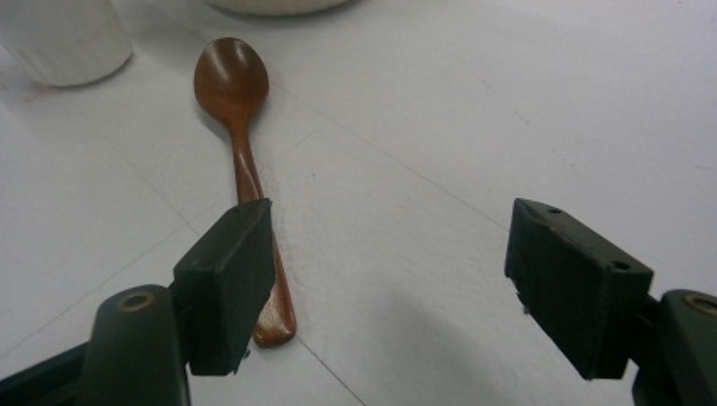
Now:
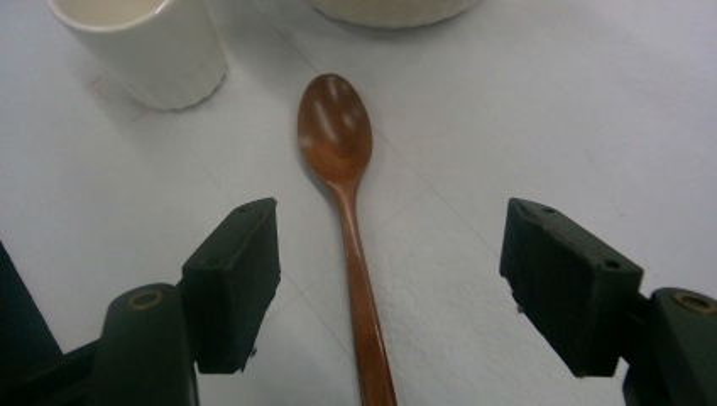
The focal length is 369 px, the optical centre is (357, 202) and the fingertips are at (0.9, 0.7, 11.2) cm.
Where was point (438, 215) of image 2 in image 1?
[342, 141]
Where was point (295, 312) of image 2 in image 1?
[177, 241]
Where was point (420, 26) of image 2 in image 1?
[314, 12]
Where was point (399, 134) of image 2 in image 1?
[300, 85]
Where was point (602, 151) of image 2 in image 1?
[498, 79]
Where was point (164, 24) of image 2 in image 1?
out of view
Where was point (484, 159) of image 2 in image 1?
[385, 96]
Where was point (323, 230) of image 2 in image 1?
[218, 165]
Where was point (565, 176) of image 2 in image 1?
[466, 100]
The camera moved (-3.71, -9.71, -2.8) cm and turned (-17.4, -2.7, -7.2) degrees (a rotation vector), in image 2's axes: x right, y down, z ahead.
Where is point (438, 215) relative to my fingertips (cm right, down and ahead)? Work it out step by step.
Match in image 1: (342, 141)
Lens distortion: small
Corrected for the turn = (342, 141) rotated by (17.4, 2.7, 7.2) degrees = (375, 16)
Parallax in y = 16 - 215 = -199 px
Pixels from centre = 16 - 202 = -186 px
Depth = (focal length × move down - pixels from centre × move ahead) / parallax = (369 × (-9.71) - (-186) × (-2.8)) / (-199) = (-3582.99 - 520.8) / (-199) = -4103.79 / (-199) = 20.6 cm
Right of the camera = (x - centre x) × depth / focal length = (438 - 357) × 20.6 / 369 = 4.5 cm
Down from the camera = (y - centre y) × depth / focal length = (215 - 202) × 20.6 / 369 = 0.7 cm
From the fingertips = (right, down, depth) - fingertips = (4.5, 0.7, 20.6) - (0.9, 0.7, 11.2) = (3.6, 0.0, 9.4) cm
If I closed now, would that point be between the fingertips? no
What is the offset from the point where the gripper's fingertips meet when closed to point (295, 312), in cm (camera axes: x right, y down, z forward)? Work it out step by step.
Match in image 1: (177, 241)
Lens distortion: small
Corrected for the turn = (177, 241) rotated by (17.4, 2.7, 7.2) degrees = (198, 106)
Parallax in y = 106 - 312 = -206 px
Pixels from centre = 106 - 202 = -96 px
Depth = (focal length × move down - pixels from centre × move ahead) / parallax = (369 × (-9.71) - (-96) × (-2.8)) / (-206) = (-3582.99 - 268.8) / (-206) = -3851.79 / (-206) = 18.7 cm
Right of the camera = (x - centre x) × depth / focal length = (295 - 357) × 18.7 / 369 = -3.1 cm
Down from the camera = (y - centre y) × depth / focal length = (312 - 202) × 18.7 / 369 = 5.6 cm
From the fingertips = (right, down, depth) - fingertips = (-3.1, 5.6, 18.7) - (0.9, 0.7, 11.2) = (-4.0, 4.9, 7.5) cm
If I closed now, would that point be between the fingertips? no
